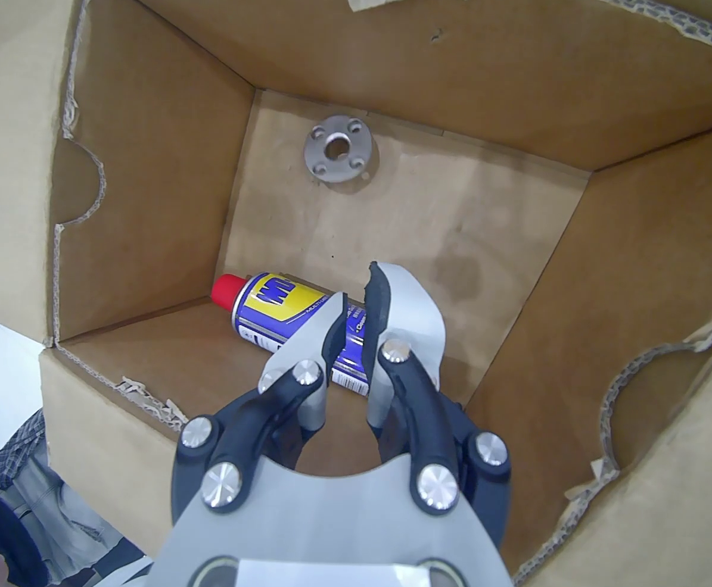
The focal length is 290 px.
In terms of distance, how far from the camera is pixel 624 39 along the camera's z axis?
0.275ft

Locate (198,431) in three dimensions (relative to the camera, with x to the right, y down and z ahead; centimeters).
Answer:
(-4.1, 3.6, 7.1)

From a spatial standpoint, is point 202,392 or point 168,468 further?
point 202,392

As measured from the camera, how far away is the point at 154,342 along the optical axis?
0.209 m

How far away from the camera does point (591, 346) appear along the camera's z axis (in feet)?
0.452

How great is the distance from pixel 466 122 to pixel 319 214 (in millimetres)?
139

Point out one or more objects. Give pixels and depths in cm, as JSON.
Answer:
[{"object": "red cap", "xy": [227, 292], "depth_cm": 25.2}]

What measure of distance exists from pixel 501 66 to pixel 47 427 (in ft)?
1.187

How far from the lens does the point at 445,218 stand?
234 millimetres

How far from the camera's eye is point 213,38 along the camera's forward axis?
0.170m

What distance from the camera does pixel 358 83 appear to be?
7.23 inches

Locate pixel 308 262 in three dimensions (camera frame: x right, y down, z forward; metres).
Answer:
(-0.047, -0.029, 0.275)

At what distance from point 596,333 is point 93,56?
0.978ft

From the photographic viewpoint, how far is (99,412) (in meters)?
0.161

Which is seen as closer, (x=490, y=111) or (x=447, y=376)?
(x=490, y=111)

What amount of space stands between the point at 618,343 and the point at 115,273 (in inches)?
11.89

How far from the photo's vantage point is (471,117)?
0.595 feet
